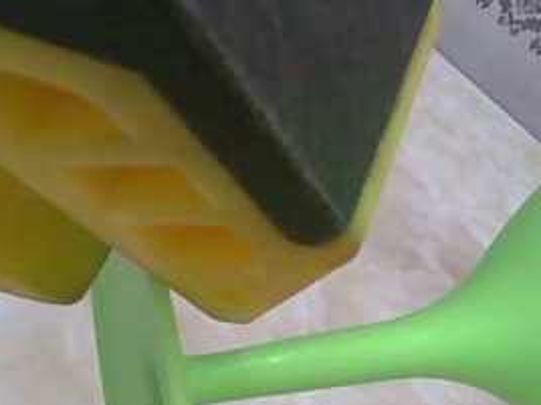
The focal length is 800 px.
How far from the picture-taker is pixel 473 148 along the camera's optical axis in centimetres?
60.0

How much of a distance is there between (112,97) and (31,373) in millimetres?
290

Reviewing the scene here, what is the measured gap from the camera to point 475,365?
0.408 feet

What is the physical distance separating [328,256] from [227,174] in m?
0.015

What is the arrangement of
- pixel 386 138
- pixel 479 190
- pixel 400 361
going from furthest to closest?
pixel 479 190
pixel 400 361
pixel 386 138

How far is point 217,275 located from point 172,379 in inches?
0.82

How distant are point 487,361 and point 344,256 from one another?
0.068m

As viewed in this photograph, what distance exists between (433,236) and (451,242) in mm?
14

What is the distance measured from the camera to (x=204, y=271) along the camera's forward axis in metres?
0.074

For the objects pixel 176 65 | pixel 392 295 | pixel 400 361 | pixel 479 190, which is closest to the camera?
pixel 176 65

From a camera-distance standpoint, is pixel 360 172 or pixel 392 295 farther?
pixel 392 295

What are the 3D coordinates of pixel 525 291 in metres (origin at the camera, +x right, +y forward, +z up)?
(0.038, 0.124, -0.014)

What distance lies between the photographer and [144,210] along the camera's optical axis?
0.063 metres

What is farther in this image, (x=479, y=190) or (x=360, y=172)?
(x=479, y=190)

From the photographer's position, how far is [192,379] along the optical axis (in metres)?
0.112

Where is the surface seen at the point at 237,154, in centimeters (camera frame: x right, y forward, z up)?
(-0.2, 5.0, 0.3)

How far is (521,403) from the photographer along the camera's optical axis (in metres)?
0.130

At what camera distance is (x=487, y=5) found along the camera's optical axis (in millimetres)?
688

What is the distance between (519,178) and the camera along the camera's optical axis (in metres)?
0.600

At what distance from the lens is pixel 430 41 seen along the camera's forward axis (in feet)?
0.251

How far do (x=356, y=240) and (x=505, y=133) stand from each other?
60.4 centimetres

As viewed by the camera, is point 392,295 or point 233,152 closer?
point 233,152

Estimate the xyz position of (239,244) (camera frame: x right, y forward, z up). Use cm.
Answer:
(-0.3, 7.1, -0.4)
